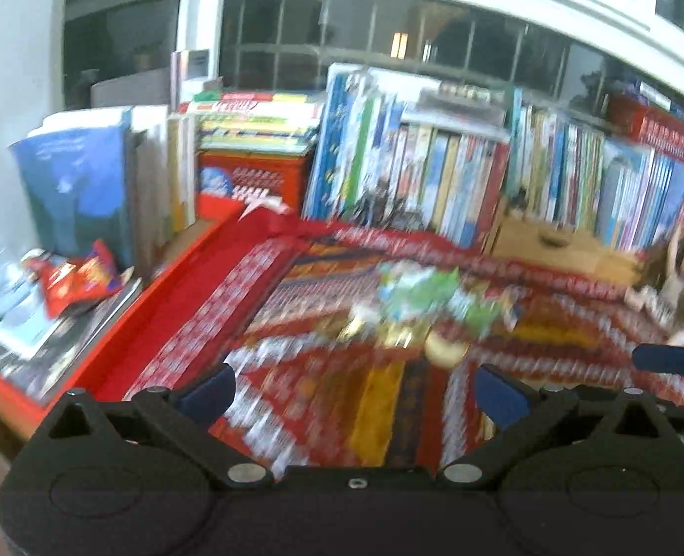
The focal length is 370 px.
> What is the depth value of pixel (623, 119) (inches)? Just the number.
21.8
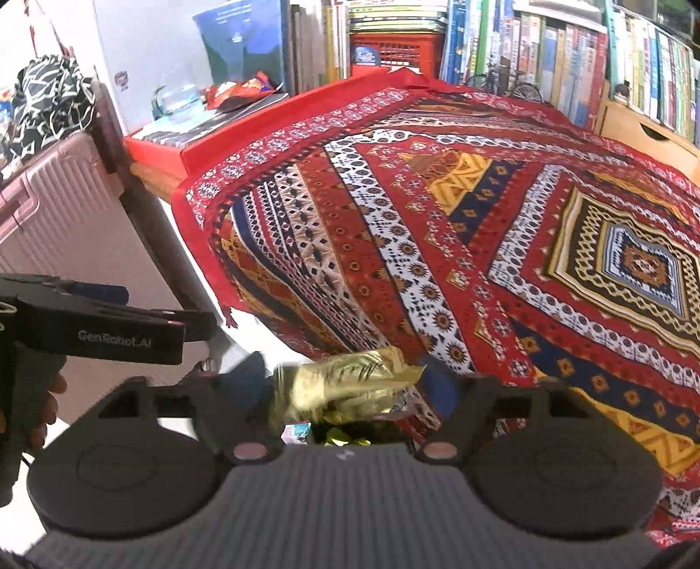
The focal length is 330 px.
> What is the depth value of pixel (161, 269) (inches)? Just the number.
28.6
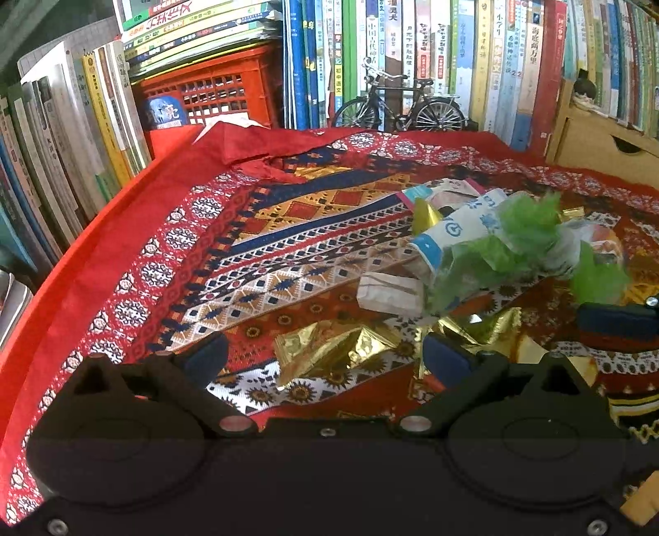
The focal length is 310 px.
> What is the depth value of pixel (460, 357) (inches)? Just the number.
3.8
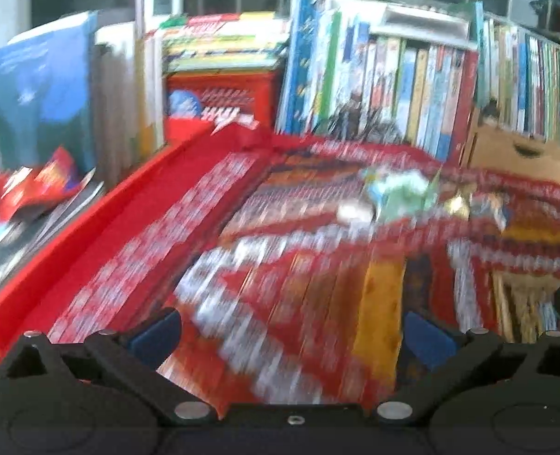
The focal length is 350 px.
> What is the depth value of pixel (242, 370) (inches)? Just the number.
9.4
